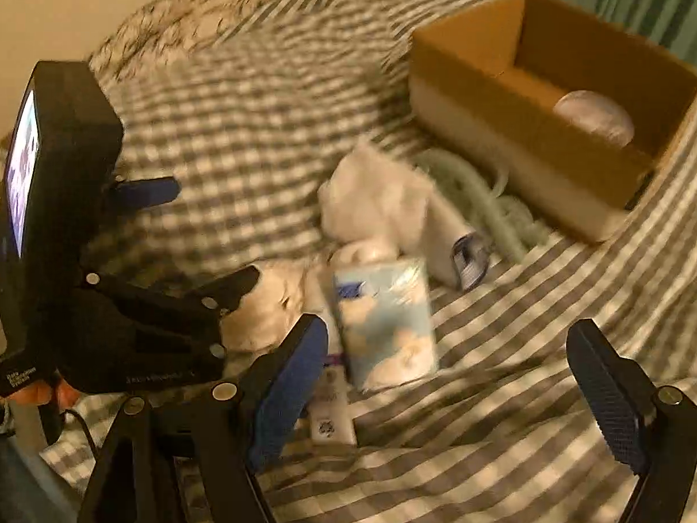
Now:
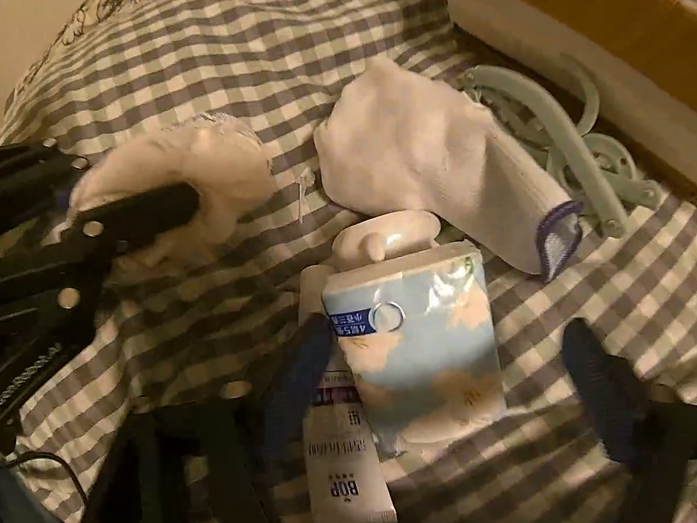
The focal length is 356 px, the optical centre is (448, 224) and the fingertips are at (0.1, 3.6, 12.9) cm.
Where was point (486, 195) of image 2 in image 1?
[425, 234]
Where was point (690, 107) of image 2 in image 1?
[566, 176]
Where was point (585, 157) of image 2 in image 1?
[494, 215]
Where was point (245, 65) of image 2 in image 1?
[269, 134]
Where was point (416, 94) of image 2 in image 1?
[385, 170]
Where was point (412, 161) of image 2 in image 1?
[380, 211]
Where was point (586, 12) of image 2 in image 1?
[497, 117]
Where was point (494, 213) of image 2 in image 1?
[430, 246]
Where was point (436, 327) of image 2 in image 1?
[396, 299]
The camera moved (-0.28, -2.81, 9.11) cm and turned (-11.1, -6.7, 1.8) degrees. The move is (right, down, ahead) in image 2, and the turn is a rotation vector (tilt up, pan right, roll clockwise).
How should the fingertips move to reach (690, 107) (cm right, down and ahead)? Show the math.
Match in image 1: (566, 176)
Lens distortion: too large to triangulate
Estimated depth ≈ 13.0 cm
Right of the camera ≈ 11.2 cm
Down from the camera ≈ -5.4 cm
From the fingertips = (right, down, depth) - fingertips = (11.2, -5.4, 13.0) - (0.1, 3.6, 12.9) = (11.1, -9.0, 0.1) cm
Between the fingers? no
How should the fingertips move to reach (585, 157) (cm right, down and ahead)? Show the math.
Match in image 1: (494, 215)
Lens distortion: too large to triangulate
Estimated depth ≈ 16.5 cm
Right of the camera ≈ 6.8 cm
Down from the camera ≈ -3.3 cm
From the fingertips = (right, down, depth) - fingertips = (6.8, -3.3, 16.5) - (0.1, 3.6, 12.9) = (6.7, -6.9, 3.6) cm
Between the fingers? no
